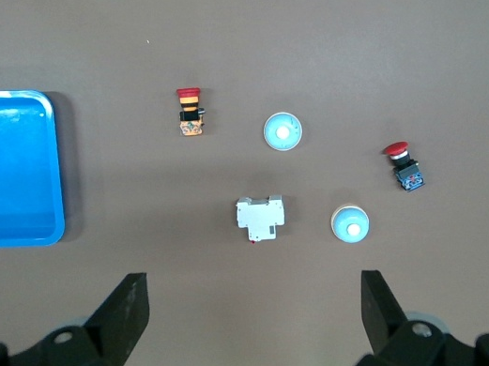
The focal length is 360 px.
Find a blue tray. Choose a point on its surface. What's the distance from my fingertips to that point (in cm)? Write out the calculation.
Where the fingertips would meet: pixel (254, 278), depth ~ 16.4 cm
Blue tray: pixel (18, 184), depth ~ 63.2 cm
Forward = object depth - fingertip depth = 63.2 - 16.4 = 46.8 cm
Right of the fingertips ~ -44.6 cm
Down from the fingertips ~ 0.8 cm
Straight-line distance = sqrt(forward**2 + right**2 + down**2) = sqrt(46.8**2 + (-44.6)**2 + 0.8**2) = 64.7 cm
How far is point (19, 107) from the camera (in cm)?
61.5
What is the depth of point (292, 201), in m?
0.630
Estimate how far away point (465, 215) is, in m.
0.625
